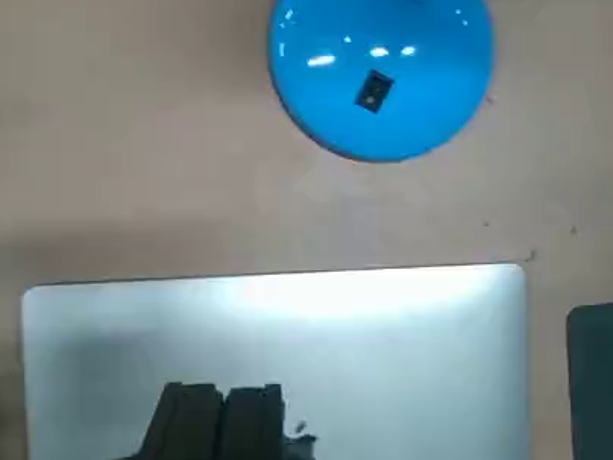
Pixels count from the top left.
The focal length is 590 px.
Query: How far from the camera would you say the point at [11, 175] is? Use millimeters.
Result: Around 325 mm
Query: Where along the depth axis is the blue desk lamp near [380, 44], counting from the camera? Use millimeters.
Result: Around 361 mm
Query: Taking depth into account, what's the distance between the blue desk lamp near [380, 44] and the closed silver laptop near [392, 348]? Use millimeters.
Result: Around 185 mm
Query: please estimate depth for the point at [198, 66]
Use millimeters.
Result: Around 345 mm
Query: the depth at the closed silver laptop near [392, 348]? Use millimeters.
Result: Around 365 mm
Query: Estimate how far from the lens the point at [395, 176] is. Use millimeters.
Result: Around 370 mm
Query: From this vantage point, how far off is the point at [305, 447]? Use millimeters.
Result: Around 354 mm
